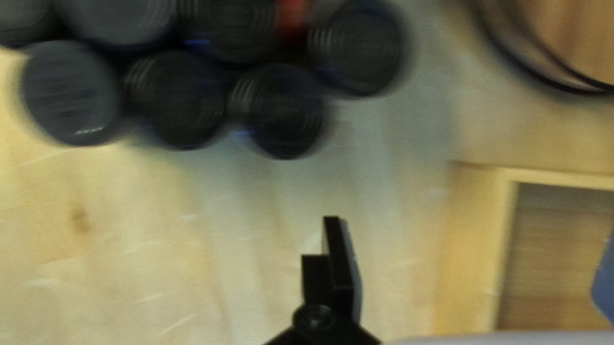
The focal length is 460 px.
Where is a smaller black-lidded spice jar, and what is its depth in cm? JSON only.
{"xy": [70, 93], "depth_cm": 18.8}
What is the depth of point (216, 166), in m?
0.314
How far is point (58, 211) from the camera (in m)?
0.306
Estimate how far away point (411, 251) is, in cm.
34.4
